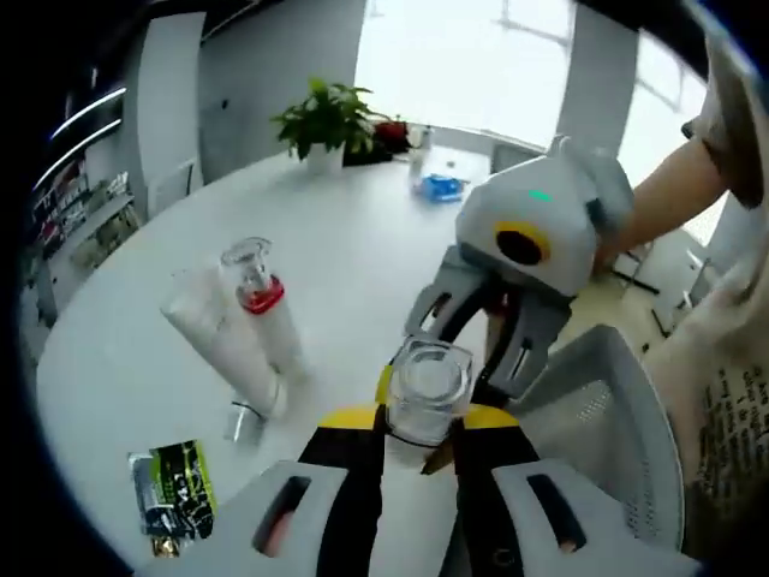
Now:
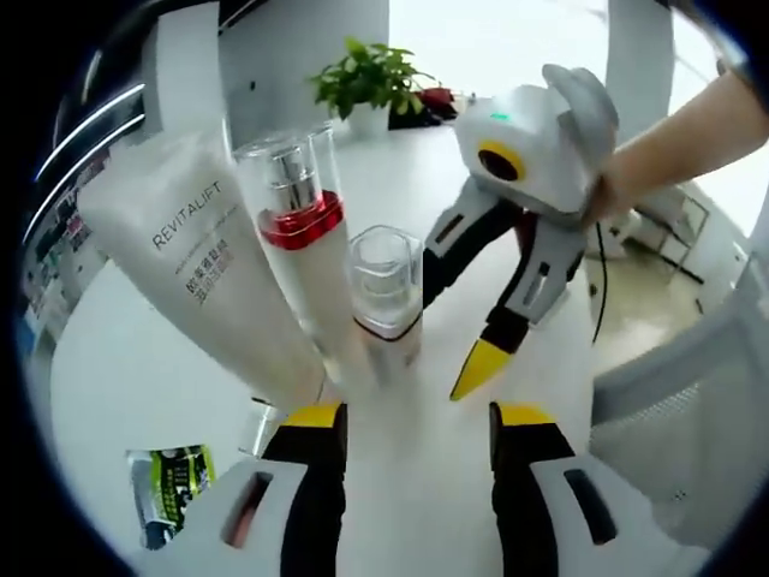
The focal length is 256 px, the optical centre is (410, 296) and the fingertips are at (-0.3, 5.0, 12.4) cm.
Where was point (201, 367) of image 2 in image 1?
[185, 373]
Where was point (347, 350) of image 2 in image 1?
[294, 369]
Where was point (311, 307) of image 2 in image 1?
[271, 345]
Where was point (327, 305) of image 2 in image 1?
[281, 345]
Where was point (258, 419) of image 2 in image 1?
[237, 415]
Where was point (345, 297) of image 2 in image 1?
[290, 338]
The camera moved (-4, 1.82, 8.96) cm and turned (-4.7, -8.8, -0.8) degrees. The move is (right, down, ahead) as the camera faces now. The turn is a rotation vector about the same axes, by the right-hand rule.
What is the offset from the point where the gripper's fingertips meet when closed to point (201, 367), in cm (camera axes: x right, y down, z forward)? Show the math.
Match in image 1: (185, 373)
Lens distortion: too large to triangulate
Depth ≈ 18.0 cm
Right of the camera ≈ -20.5 cm
Down from the camera ≈ 7.0 cm
From the fingertips = (right, down, depth) − fingertips = (-20.5, 7.0, 18.0) − (-0.3, 5.0, 12.4) = (-20.2, 2.0, 5.6) cm
Is that point where the fingertips would close? no
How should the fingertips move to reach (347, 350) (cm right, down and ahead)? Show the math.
Match in image 1: (294, 369)
Lens distortion: small
Corrected for the turn = (294, 369) rotated by (4.7, 8.8, 0.8) degrees = (340, 342)
Disparity in y = 342 − 350 = -8 px, too small to triangulate
Depth ≈ 17.3 cm
Right of the camera ≈ -4.4 cm
Down from the camera ≈ 3.8 cm
From the fingertips = (right, down, depth) − fingertips = (-4.4, 3.8, 17.3) − (-0.3, 5.0, 12.4) = (-4.1, -1.2, 4.9) cm
Is that point where the fingertips would close? no
